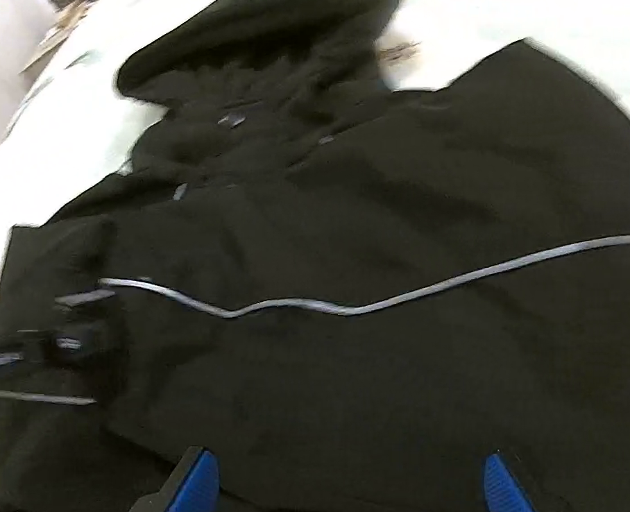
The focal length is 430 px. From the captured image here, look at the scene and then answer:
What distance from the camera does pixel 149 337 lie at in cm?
23.1

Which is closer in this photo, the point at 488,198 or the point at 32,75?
the point at 488,198

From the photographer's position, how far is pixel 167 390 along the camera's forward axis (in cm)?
21.3

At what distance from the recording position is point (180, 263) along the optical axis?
0.252 metres

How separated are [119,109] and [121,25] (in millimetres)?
409

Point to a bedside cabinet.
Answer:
[67, 12]

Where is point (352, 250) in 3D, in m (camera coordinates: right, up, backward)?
(0.020, 0.003, -0.226)

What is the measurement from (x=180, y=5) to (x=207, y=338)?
2.316 ft

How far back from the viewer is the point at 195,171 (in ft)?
1.020

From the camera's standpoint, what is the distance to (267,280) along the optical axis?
234mm

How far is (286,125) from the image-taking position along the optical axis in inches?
12.22

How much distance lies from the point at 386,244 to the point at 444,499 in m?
0.127

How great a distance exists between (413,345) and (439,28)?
1.185 ft

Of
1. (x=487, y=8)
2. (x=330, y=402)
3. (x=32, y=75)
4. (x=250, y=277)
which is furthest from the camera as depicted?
(x=32, y=75)

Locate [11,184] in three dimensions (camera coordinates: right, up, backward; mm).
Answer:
(-474, 138, -543)

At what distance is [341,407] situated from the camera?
0.183m

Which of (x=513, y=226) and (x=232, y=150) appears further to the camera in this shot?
(x=232, y=150)

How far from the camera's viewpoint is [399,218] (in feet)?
0.725

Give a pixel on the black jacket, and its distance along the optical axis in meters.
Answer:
(390, 268), 0.212 meters
